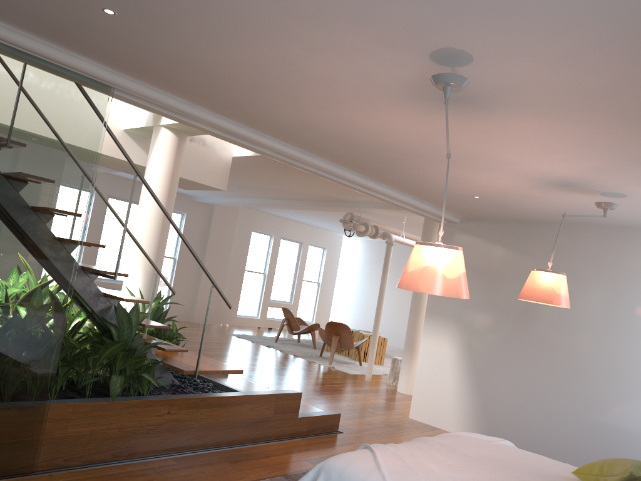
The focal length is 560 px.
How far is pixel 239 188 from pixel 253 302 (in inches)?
192

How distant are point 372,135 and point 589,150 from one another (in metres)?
1.29

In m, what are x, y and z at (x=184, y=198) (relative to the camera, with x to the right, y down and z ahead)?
(-2.94, -0.90, 11.97)

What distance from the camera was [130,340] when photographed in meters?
3.78

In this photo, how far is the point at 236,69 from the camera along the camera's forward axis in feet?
9.34

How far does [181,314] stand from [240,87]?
9.71 m

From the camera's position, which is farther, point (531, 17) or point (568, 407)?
point (568, 407)

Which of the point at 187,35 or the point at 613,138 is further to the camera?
the point at 613,138

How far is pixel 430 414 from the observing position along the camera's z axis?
20.2 ft

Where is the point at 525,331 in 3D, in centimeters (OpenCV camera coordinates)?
(208, 93, 564)

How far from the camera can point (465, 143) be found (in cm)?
345

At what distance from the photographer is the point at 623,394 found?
497 cm

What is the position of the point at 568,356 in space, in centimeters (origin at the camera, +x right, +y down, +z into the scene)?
(238, 112, 533)

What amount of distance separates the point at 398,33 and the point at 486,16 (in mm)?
358

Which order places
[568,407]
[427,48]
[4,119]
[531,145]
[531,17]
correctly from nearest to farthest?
[531,17], [427,48], [4,119], [531,145], [568,407]

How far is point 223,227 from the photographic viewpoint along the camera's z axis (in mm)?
12640

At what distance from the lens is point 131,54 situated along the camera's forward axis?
9.49 ft

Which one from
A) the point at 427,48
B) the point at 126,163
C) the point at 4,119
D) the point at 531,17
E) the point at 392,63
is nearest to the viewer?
the point at 531,17

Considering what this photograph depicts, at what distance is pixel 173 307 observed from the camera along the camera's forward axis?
11982 mm

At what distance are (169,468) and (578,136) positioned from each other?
3172mm

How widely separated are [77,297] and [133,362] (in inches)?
24.0

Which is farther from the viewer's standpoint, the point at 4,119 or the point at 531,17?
the point at 4,119

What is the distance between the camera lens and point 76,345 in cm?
358
